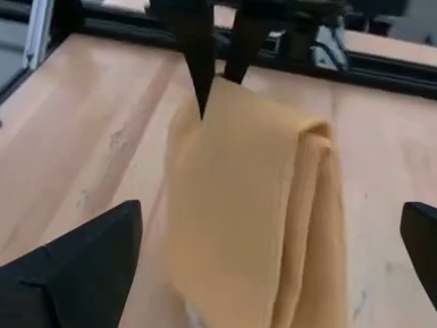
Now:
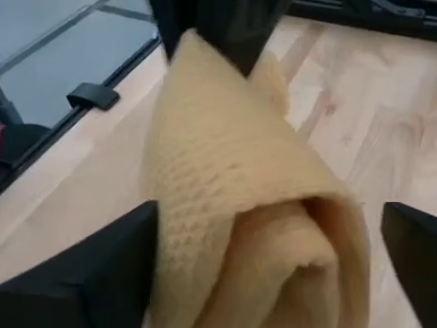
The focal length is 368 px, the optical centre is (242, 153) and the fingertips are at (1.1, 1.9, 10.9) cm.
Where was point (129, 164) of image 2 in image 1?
[26, 178]
